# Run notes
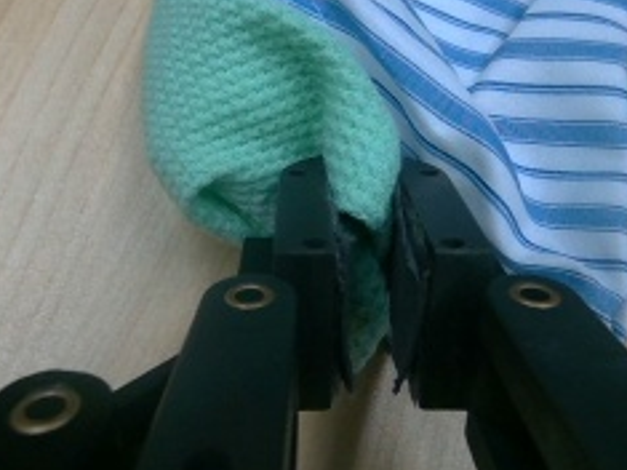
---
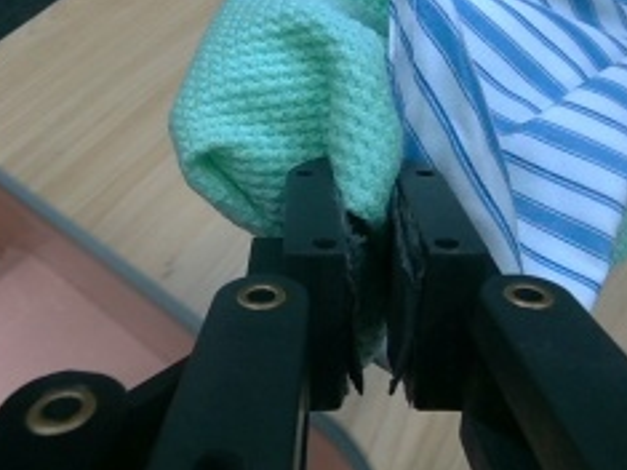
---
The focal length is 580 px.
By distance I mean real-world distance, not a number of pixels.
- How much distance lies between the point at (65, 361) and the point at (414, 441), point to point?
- about 0.17 m
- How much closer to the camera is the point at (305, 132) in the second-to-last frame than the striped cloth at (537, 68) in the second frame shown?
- 0.02 m
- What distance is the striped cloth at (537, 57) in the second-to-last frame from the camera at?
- about 0.11 m
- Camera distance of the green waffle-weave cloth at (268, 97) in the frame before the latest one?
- about 0.09 m
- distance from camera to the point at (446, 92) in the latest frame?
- about 0.11 m
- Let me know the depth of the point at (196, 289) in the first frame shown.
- about 0.11 m
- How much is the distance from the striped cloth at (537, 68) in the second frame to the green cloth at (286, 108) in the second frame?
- about 0.05 m
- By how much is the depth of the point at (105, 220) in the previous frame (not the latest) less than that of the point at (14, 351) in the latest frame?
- 0.16 m
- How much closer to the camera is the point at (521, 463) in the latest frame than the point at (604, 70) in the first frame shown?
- 0.03 m
